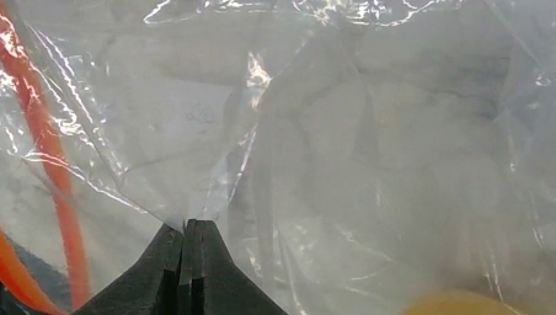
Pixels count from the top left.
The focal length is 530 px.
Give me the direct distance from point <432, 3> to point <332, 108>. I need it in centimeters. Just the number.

5.5

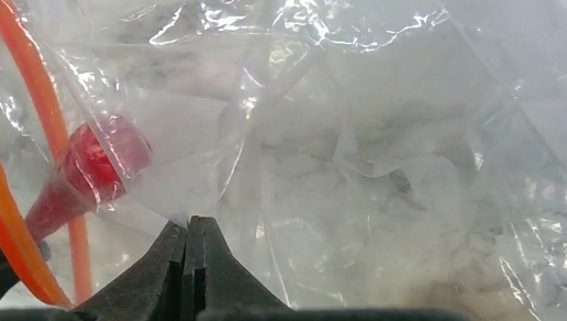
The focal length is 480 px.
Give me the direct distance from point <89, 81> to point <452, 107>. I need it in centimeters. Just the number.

15.7

